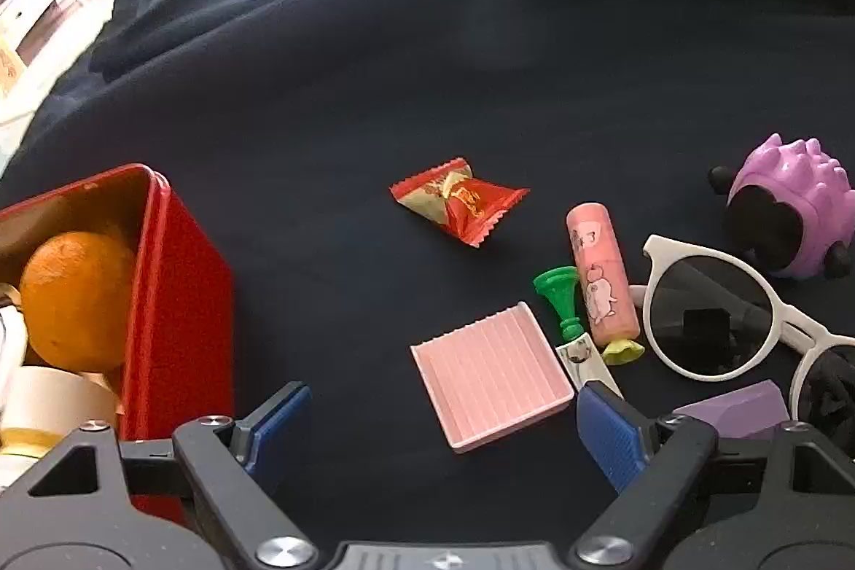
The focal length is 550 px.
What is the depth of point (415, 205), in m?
0.214
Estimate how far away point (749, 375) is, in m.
0.166
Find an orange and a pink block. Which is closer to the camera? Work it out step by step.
Orange: pixel (77, 279), depth ~ 15.2 cm
Pink block: pixel (494, 378), depth ~ 17.4 cm
Compare the depths: 15.2 < 17.4
Answer: orange
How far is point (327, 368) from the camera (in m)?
0.189
